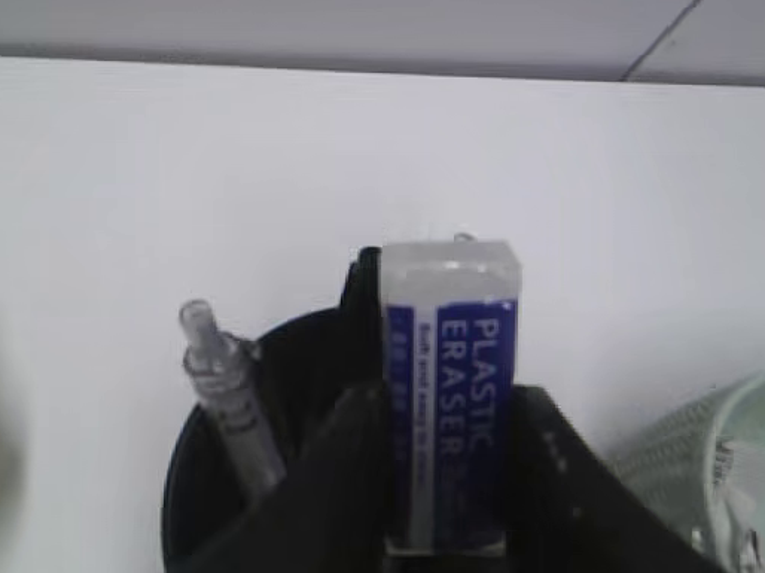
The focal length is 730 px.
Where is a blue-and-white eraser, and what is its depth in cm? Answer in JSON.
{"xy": [450, 392], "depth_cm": 10.4}
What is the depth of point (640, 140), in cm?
33.9
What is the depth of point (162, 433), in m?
0.244
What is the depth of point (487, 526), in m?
0.111
